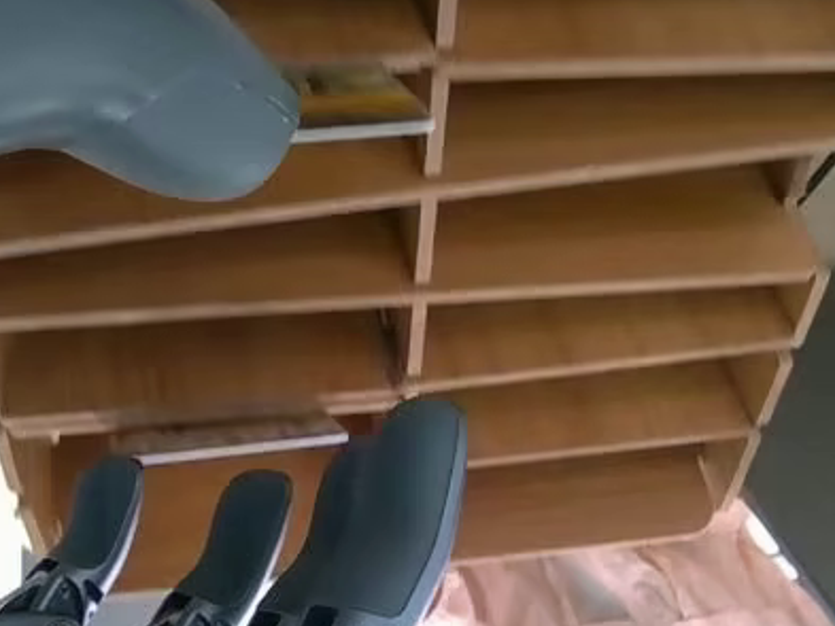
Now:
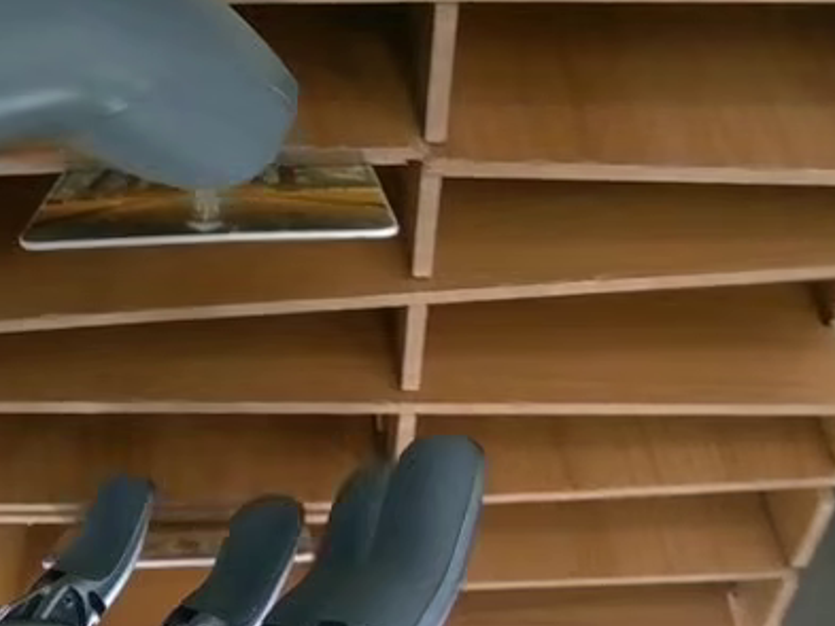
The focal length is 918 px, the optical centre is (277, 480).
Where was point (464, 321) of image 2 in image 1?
[469, 214]
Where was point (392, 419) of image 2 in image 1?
[404, 311]
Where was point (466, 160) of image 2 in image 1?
[471, 63]
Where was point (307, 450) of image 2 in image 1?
[327, 345]
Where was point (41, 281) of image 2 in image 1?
[82, 195]
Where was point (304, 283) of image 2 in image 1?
[327, 185]
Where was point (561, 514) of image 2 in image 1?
[552, 392]
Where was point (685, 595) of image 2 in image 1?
[660, 460]
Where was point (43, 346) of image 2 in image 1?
[81, 261]
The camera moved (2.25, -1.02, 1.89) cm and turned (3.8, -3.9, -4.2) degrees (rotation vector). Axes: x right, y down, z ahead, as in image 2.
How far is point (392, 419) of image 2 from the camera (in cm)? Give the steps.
Same point in image 1: (404, 311)
Lens distortion: small
Corrected for the turn = (404, 311) rotated by (-3.8, 3.9, 4.2) degrees = (477, 384)
Parallax in x = 477 - 392 = 85 px
Pixels from centre = 477 - 277 = 200 px
Depth = (focal length * move right - pixels from centre * move ahead) / parallax = (918 * 2.25 - 200 * 1.89) / 85 = (2065.5 - 378) / 85 = 1687.5 / 85 = 19.9 cm
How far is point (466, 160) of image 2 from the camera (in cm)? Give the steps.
Same point in image 1: (471, 63)
Lens distortion: small
Corrected for the turn = (471, 63) rotated by (-3.8, 3.9, 4.2) degrees = (559, 145)
Parallax in x = 559 - 466 = 93 px
Pixels from centre = 559 - 277 = 282 px
Depth = (focal length * move right - pixels from centre * move ahead) / parallax = (918 * 2.25 - 282 * 1.89) / 93 = (2065.5 - 532.98) / 93 = 1532.52 / 93 = 16.5 cm
